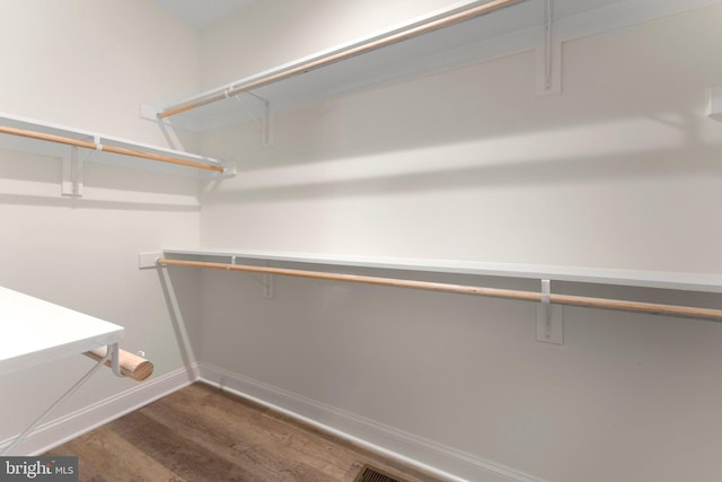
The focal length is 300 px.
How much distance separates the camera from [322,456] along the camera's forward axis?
146 centimetres

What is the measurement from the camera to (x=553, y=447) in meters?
1.16

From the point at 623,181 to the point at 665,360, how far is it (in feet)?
2.06

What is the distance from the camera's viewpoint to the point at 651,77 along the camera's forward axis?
1.02m

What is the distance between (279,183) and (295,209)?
0.21 metres

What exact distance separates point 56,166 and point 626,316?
2.61m

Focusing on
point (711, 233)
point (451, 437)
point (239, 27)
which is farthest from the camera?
point (239, 27)

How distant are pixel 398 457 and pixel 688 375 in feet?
3.88

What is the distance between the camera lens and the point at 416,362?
1.42 meters

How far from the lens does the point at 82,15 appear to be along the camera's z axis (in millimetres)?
1612

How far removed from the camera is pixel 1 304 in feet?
2.68

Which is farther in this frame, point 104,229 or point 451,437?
point 104,229

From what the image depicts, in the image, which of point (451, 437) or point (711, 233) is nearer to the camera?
point (711, 233)

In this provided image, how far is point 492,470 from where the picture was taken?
4.14 feet

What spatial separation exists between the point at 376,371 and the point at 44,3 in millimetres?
2474

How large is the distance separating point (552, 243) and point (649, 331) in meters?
0.42

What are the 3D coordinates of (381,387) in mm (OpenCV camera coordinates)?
(105, 741, 1508)

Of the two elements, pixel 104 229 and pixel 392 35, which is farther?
pixel 104 229

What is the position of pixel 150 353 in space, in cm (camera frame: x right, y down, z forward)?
(-135, 73, 192)

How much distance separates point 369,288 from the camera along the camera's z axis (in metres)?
1.54

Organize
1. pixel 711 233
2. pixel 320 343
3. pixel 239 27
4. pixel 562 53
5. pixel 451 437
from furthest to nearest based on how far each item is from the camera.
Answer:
1. pixel 239 27
2. pixel 320 343
3. pixel 451 437
4. pixel 562 53
5. pixel 711 233

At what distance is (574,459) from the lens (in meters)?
1.13

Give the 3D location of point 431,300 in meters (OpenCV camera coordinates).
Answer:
(0.33, 0.28, 1.39)
